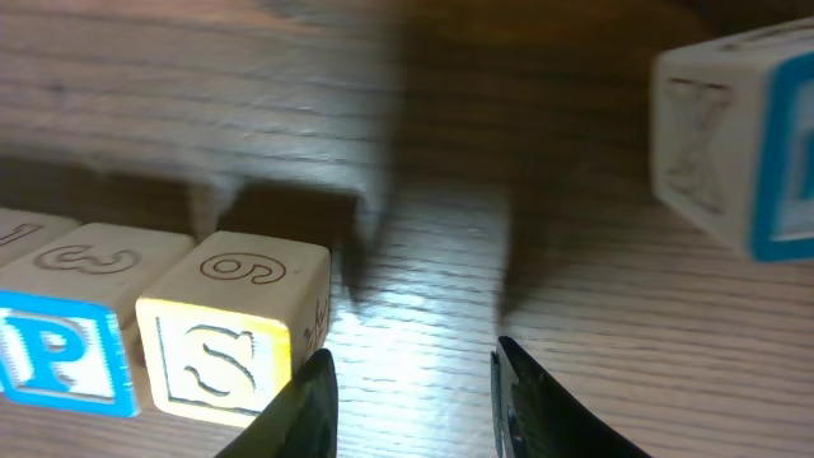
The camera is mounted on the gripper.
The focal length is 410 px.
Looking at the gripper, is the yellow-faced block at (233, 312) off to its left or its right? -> left
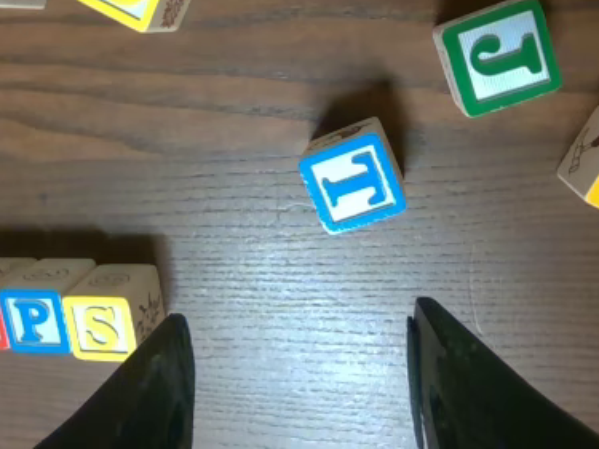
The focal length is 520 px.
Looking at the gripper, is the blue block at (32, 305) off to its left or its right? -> left
